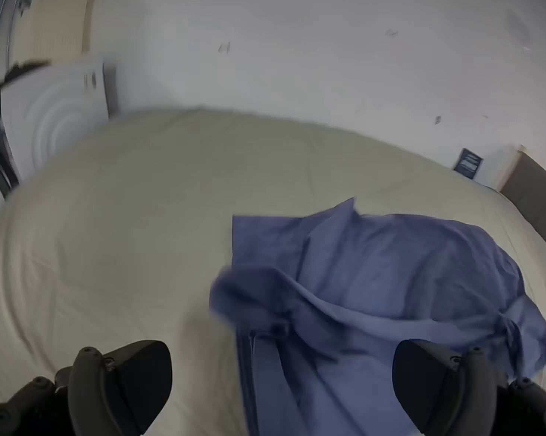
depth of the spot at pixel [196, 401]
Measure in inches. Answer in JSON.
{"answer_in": 5.5}
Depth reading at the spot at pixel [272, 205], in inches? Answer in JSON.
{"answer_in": 15.0}
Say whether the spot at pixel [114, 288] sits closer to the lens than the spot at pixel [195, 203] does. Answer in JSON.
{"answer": true}
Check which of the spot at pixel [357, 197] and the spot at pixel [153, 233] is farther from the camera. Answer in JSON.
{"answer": "spot at pixel [357, 197]"}
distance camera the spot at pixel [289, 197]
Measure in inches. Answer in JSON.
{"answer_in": 15.9}
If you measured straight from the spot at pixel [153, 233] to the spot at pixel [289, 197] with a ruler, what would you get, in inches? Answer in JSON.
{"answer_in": 10.0}
